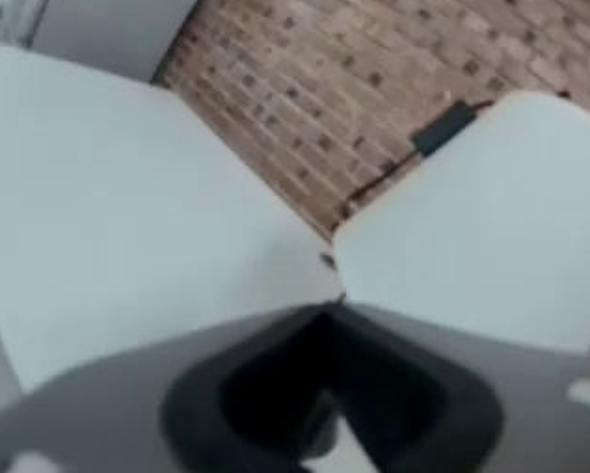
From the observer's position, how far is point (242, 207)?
1.867ft

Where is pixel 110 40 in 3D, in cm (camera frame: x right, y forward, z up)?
(-62.9, 68.5, 60.0)

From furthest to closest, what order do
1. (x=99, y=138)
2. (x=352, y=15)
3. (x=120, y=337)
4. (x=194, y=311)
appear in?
(x=352, y=15) > (x=99, y=138) > (x=194, y=311) > (x=120, y=337)

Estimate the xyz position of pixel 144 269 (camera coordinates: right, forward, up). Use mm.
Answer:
(-181, 328, -45)

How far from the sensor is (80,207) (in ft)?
1.038

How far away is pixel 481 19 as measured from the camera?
492mm

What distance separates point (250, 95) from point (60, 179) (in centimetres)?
66.9

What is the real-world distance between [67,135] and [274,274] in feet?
1.351

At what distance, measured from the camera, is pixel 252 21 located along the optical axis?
0.769 m

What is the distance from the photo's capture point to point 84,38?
61.9cm

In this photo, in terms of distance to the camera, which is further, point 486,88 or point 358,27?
point 358,27

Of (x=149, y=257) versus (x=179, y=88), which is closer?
(x=149, y=257)

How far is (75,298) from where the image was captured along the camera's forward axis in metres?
0.247

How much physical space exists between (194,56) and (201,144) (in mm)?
526

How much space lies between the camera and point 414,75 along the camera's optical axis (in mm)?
611

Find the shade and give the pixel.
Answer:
(520, 218)

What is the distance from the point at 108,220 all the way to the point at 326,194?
0.577m

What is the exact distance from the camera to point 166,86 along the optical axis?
98.5 cm
